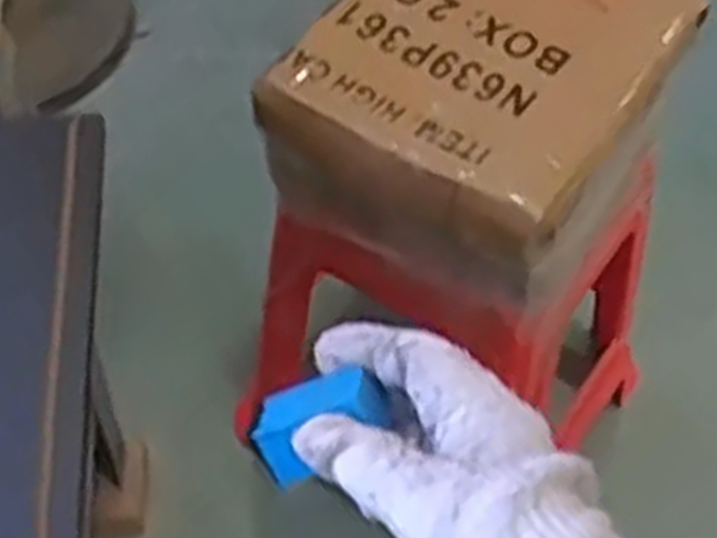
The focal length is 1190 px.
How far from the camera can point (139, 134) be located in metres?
1.64

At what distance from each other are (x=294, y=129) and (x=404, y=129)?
0.301 feet

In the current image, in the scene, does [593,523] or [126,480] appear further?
[126,480]

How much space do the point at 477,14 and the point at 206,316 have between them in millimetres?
716

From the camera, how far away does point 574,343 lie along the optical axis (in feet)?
5.30

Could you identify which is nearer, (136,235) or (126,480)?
(126,480)

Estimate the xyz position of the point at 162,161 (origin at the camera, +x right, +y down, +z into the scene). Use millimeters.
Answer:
(-269, -148, 1637)

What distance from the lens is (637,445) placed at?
5.219ft

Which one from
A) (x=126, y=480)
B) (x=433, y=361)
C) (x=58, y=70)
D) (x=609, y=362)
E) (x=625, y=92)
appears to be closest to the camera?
(x=433, y=361)

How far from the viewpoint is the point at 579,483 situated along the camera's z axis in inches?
16.10

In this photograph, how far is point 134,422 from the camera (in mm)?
1586

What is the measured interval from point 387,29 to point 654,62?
0.24 metres

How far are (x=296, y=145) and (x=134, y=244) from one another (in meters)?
0.69

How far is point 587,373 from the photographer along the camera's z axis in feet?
5.26

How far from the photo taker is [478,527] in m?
0.39

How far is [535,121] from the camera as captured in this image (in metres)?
0.97

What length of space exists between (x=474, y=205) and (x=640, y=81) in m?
0.23

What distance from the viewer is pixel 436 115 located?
3.175ft

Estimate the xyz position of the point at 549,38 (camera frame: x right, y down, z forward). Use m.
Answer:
(0.165, -0.199, 1.031)

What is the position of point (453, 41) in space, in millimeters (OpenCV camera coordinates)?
(81, -194, 1019)

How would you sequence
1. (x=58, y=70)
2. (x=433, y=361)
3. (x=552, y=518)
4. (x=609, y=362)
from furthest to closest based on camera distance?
(x=58, y=70), (x=609, y=362), (x=433, y=361), (x=552, y=518)

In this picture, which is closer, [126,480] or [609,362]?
[126,480]

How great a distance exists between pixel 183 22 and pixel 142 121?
37.6 cm
